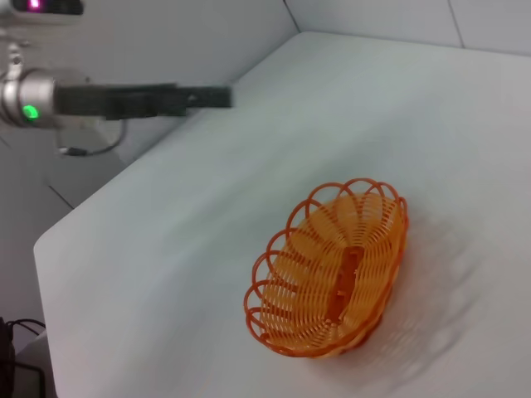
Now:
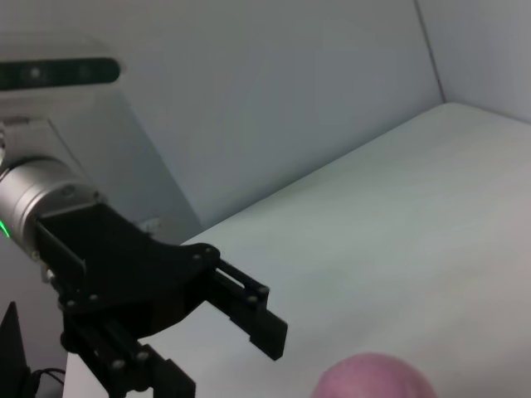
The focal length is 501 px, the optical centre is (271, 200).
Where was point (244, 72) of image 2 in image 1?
[135, 30]
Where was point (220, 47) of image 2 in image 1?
[111, 12]
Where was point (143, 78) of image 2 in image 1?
[53, 46]
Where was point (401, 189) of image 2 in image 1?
[272, 100]
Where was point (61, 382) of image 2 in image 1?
[35, 332]
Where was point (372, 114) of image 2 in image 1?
[247, 51]
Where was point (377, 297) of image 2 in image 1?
[258, 168]
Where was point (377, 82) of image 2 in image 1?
[245, 24]
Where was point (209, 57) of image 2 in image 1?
[104, 21]
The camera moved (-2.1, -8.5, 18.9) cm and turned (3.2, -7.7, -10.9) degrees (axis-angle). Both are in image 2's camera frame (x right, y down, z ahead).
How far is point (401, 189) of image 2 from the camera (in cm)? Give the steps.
In image 1: (272, 100)
Lens distortion: small
Without the rotation = (272, 100) rotated by (-3.2, 7.7, 10.9) degrees = (355, 136)
Shift in y = 136 - 189 = -53 px
Pixels from centre = 136 - 200 = -64 px
Depth = (focal length * move down - pixels from centre * move ahead) / shift = (501 * (-8.5) - (-64) * 18.9) / (-53) = (-4258.5 - (-1209.6)) / (-53) = -3048.9 / (-53) = 57.5 cm
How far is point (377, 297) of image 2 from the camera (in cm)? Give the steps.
In image 1: (258, 168)
Lens distortion: small
Without the rotation = (258, 168) rotated by (-3.2, 7.7, 10.9) degrees = (329, 200)
Shift in y = 200 - 297 = -97 px
Pixels from centre = 200 - 200 = 0 px
Depth = (focal length * move down - pixels from centre * move ahead) / shift = (501 * (-8.5) - 0 * 18.9) / (-97) = (-4258.5 - 0) / (-97) = -4258.5 / (-97) = 43.9 cm
